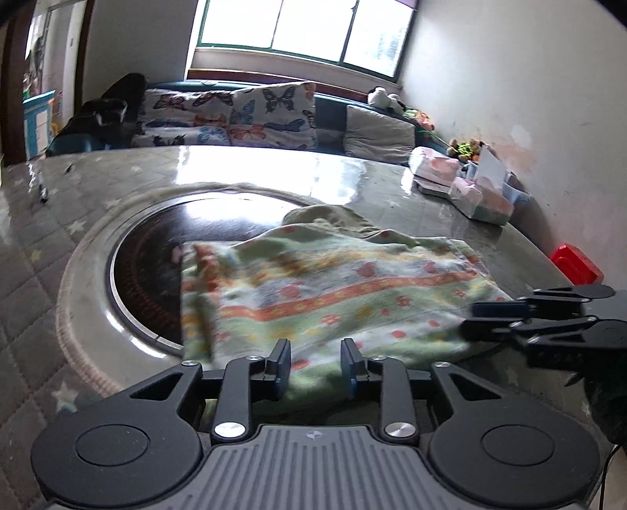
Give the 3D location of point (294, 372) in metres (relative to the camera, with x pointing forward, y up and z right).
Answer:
(0.160, -0.054, -0.012)

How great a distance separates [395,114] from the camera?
82.10 inches

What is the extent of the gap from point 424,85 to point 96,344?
3.091 metres

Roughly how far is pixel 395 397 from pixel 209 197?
32.7 centimetres

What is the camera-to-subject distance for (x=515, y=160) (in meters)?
1.585

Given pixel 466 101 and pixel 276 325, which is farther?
pixel 466 101

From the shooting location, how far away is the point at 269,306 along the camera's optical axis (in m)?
0.202

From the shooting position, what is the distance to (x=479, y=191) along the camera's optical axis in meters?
0.469

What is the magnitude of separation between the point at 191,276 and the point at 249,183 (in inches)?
8.38

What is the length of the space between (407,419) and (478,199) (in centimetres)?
52.4

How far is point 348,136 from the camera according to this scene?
1952 millimetres

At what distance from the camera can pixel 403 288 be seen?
9.28 inches

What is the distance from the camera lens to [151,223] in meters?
0.271

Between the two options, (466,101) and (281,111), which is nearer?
(281,111)

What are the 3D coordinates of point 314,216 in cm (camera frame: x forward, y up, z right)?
(30.7, 6.4, -0.2)

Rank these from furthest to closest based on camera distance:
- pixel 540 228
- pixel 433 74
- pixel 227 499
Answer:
1. pixel 433 74
2. pixel 540 228
3. pixel 227 499

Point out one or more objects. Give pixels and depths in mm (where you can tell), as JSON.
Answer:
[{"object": "box", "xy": [482, 195], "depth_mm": 465}, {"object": "grey quilted tablecloth", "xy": [31, 274]}, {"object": "dark glass turntable", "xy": [156, 243]}, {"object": "plain olive cloth", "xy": [325, 218], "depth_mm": 309}]

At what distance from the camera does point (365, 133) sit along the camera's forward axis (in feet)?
6.358
